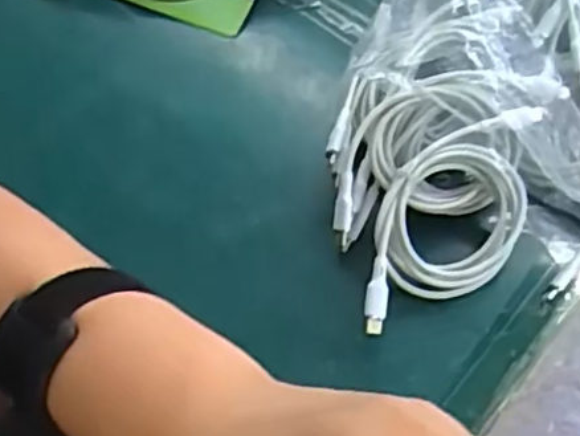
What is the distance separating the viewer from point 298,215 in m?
0.473

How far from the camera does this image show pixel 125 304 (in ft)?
0.925

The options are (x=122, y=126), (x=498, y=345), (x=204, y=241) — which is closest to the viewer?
(x=498, y=345)

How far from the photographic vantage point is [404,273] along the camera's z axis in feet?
1.453

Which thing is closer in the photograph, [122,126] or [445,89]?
[445,89]

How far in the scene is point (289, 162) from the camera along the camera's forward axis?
1.606 ft

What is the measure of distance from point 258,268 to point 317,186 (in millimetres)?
60

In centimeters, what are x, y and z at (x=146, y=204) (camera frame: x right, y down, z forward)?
(-8.7, -0.8, 49.2)

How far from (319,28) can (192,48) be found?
9.0 cm

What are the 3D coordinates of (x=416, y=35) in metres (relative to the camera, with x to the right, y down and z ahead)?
(0.077, -0.111, 0.486)

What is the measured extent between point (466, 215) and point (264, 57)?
0.594 ft

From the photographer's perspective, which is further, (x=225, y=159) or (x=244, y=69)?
(x=244, y=69)

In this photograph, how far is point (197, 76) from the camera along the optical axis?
0.542 metres

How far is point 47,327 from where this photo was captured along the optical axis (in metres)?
0.277

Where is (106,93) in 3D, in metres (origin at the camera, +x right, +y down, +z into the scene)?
(-0.123, -0.084, 0.546)

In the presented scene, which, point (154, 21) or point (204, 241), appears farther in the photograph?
point (154, 21)

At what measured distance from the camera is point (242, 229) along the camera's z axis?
1.562 ft

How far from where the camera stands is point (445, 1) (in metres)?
0.479

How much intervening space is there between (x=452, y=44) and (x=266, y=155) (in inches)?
5.12

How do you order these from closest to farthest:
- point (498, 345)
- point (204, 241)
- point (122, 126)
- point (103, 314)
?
point (103, 314) → point (498, 345) → point (204, 241) → point (122, 126)

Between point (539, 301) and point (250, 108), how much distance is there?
0.216 metres

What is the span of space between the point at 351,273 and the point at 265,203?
67 mm

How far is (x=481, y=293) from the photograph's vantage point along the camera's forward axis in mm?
451
